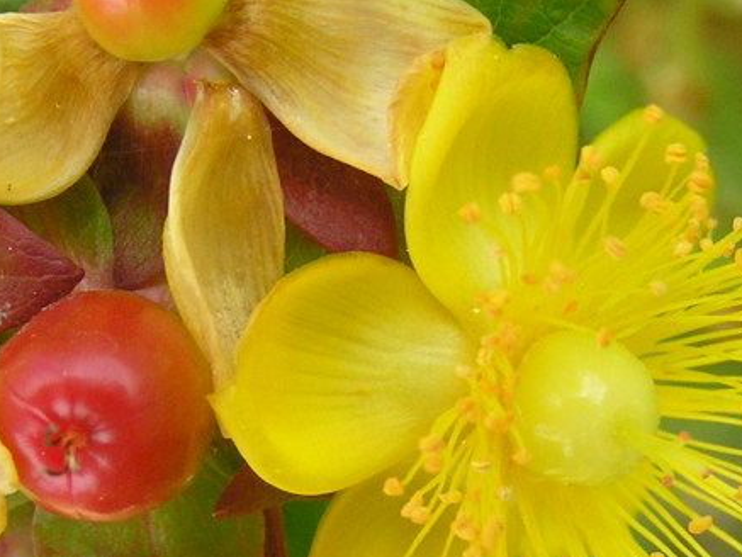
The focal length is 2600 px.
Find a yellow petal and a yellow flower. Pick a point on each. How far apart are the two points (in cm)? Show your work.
Yellow petal: at (223, 221), depth: about 10.2 cm
Yellow flower: at (544, 399), depth: about 10.8 cm
Offset in the image plane: about 1.5 cm
Depth offset = 10.8 - 10.2 = 0.6 cm
Total distance = sqrt(offset in the image plane^2 + depth offset^2) = sqrt(1.5^2 + 0.6^2) = 1.6 cm
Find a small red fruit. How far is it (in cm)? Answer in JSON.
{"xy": [101, 405], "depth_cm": 9.8}
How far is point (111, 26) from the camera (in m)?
0.102
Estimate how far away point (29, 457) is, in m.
0.099
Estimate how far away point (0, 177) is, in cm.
10.2
